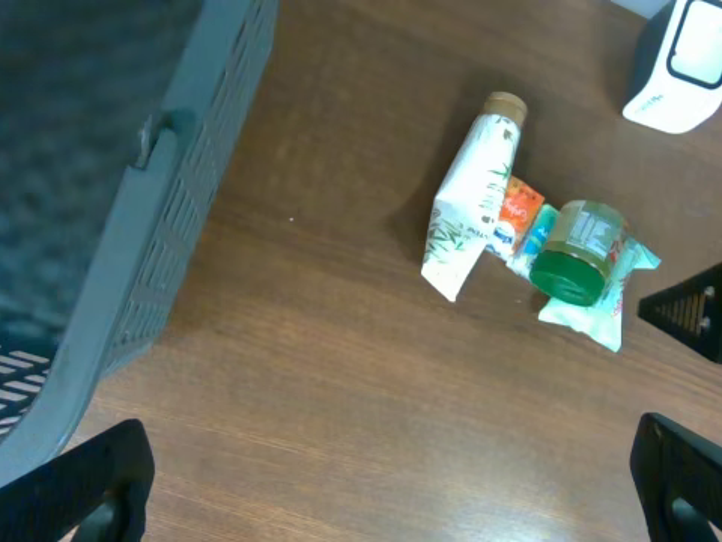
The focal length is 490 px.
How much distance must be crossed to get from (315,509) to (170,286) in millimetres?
237

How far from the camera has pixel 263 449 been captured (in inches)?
17.60

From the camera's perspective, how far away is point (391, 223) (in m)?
0.490

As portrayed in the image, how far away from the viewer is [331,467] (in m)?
0.453

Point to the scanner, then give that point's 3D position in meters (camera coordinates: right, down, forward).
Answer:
(683, 60), at (0.340, -0.222, 0.487)

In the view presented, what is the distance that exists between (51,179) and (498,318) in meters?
0.425

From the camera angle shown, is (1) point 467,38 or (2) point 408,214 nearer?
(2) point 408,214

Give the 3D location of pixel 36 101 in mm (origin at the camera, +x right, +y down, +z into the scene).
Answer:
(-275, -144, 433)

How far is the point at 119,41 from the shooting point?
1.481 feet

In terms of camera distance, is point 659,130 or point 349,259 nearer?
point 349,259

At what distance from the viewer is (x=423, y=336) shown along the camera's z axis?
48.1 cm

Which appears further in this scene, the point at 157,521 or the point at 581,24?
the point at 581,24

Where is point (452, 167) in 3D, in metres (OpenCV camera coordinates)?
(0.092, -0.103, 0.486)

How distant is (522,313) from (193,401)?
329 mm

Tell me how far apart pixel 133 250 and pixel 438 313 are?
0.337m

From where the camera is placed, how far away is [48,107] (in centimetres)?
43.4

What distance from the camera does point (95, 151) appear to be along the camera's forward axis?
1.427 ft

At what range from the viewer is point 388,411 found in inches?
18.36
